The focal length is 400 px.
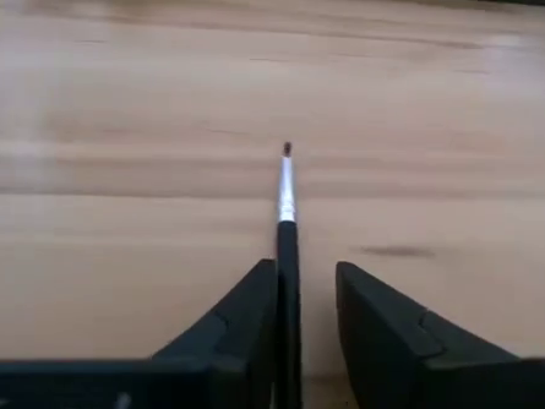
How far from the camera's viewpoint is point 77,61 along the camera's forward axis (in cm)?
15.6

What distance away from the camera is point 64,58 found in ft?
0.512

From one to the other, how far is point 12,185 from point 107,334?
57 millimetres

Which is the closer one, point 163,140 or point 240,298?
point 240,298

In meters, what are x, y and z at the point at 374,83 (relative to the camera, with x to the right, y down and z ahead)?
(0.045, -0.053, 0.176)

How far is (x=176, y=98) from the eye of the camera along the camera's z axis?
5.97 inches

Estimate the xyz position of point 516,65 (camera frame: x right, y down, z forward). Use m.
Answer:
(0.126, -0.072, 0.204)

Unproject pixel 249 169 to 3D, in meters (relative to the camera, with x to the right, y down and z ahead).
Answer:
(-0.008, -0.012, 0.135)

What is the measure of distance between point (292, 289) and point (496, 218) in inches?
3.25

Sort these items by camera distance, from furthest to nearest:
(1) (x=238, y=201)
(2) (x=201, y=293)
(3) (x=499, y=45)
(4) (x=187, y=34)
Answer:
(3) (x=499, y=45)
(4) (x=187, y=34)
(1) (x=238, y=201)
(2) (x=201, y=293)

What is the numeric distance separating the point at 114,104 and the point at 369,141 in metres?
0.096

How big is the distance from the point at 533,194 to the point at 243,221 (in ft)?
0.362

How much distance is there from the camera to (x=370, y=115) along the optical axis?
0.162 metres

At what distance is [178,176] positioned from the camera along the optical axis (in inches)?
5.07

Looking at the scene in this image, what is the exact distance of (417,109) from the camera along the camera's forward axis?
169 millimetres

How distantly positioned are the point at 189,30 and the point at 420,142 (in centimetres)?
11.3

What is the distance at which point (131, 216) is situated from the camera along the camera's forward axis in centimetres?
11.7

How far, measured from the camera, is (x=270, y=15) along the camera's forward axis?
199mm

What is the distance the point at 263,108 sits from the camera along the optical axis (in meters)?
0.156

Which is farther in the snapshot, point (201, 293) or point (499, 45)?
point (499, 45)

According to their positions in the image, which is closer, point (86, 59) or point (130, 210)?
point (130, 210)

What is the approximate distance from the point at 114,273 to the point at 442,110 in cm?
14.6

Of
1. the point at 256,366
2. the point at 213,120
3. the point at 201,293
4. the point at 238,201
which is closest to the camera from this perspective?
the point at 256,366
